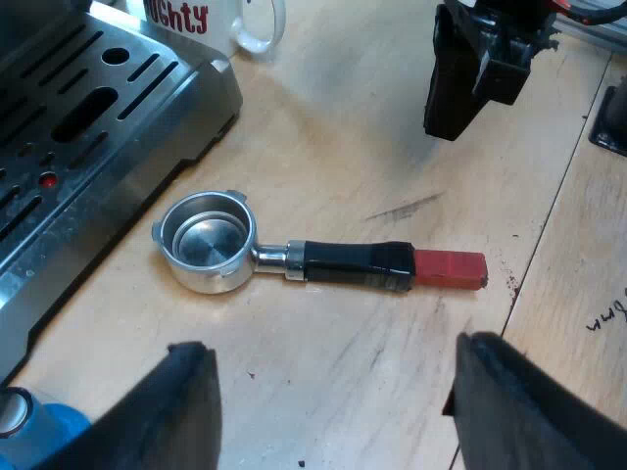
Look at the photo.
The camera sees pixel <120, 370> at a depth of 35 cm.
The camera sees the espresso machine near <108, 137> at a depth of 37 cm.
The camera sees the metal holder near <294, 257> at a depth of 38 cm.
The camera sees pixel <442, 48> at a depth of 34 cm.
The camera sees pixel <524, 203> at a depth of 45 cm.
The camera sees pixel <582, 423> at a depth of 8 cm.
